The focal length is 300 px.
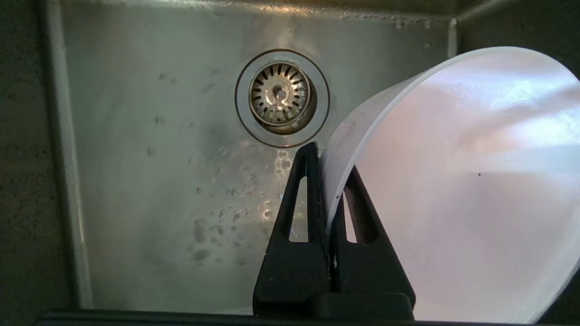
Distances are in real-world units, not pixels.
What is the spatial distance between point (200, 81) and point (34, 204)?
0.646ft

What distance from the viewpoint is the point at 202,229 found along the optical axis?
0.34 meters

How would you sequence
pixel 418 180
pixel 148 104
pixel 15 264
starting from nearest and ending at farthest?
pixel 418 180, pixel 15 264, pixel 148 104

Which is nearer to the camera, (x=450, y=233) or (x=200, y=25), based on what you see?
(x=450, y=233)

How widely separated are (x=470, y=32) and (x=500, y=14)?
0.04 m

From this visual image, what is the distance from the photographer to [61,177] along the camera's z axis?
299mm

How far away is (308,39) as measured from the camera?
0.35 meters

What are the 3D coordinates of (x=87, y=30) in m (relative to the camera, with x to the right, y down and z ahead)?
(-0.205, -0.134, 0.297)

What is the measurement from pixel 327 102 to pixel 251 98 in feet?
0.31

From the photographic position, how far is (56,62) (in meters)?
0.29

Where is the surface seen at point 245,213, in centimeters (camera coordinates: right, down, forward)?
(-5.4, 6.0, 35.6)

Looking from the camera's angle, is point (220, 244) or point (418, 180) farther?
point (220, 244)

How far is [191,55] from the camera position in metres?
0.33

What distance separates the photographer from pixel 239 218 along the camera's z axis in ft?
1.16

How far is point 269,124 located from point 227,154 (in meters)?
0.06

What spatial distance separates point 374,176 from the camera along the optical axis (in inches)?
6.22

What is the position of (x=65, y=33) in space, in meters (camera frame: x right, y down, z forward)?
(-0.224, -0.130, 0.293)

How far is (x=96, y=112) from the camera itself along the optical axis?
1.006 feet

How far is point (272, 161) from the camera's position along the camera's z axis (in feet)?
1.18

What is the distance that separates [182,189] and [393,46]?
31.6 cm

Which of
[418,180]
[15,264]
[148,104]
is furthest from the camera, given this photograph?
[148,104]

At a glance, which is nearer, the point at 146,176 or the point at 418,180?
the point at 418,180
